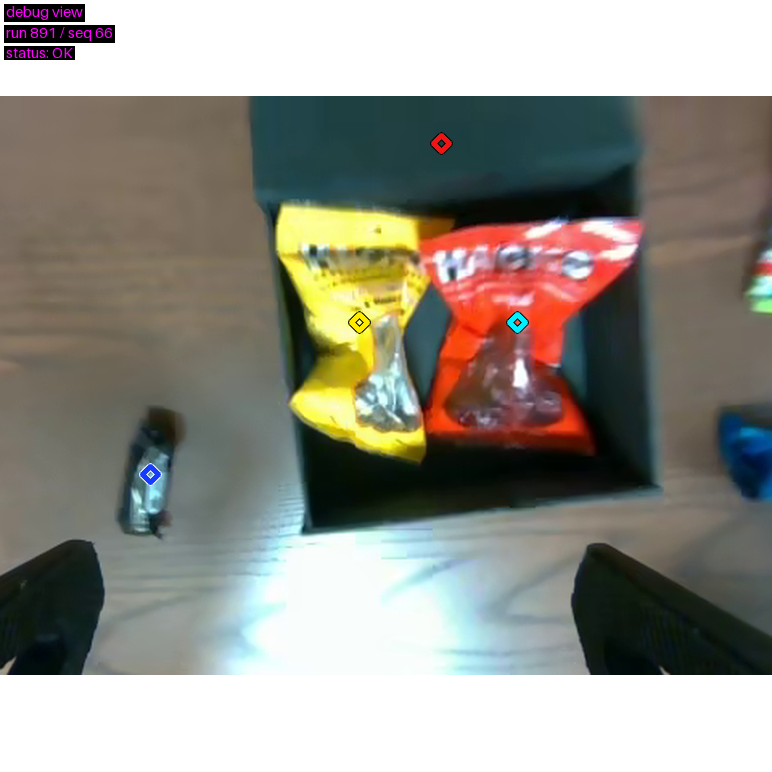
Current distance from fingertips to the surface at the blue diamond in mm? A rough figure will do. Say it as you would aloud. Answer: two hundred seventy-six millimetres
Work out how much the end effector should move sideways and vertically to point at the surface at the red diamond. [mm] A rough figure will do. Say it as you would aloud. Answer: right: fifty-six millimetres; up: sixty-seven millimetres
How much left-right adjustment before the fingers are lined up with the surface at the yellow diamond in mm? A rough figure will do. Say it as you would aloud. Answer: right: fourteen millimetres
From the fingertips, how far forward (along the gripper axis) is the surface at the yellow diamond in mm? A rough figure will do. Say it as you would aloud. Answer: two hundred four millimetres
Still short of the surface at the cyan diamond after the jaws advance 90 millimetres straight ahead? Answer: yes
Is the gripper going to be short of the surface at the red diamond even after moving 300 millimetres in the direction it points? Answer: no
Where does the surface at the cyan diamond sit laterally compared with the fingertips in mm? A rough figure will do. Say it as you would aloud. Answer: right: one hundred three millimetres
